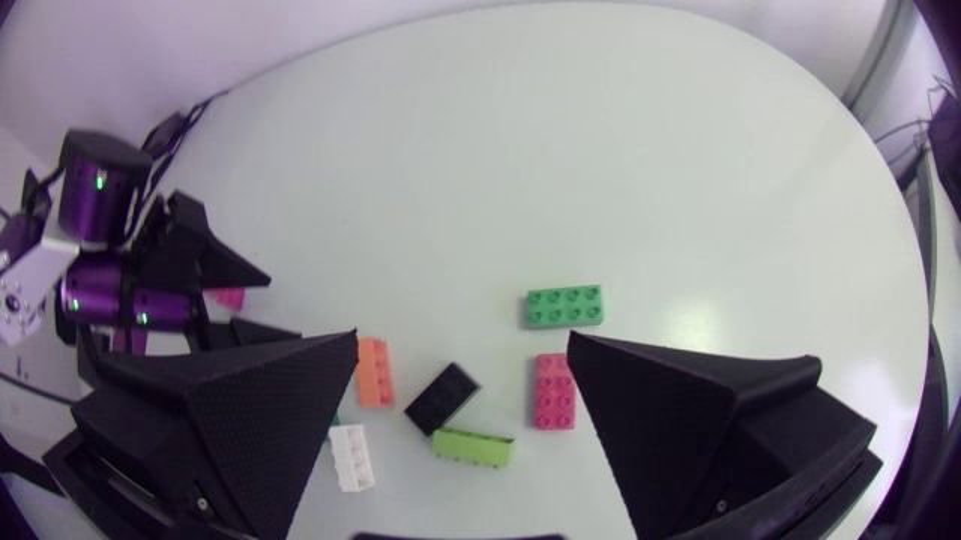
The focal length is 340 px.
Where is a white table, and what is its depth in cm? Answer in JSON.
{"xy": [631, 135], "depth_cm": 34.1}
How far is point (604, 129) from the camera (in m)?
0.351
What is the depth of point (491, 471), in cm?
24.8
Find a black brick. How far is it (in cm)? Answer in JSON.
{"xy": [448, 396], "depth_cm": 26.4}
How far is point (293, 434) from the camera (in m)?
0.068
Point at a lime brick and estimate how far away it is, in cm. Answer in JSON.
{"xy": [472, 444], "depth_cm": 23.2}
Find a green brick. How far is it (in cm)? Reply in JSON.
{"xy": [566, 306], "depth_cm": 27.1}
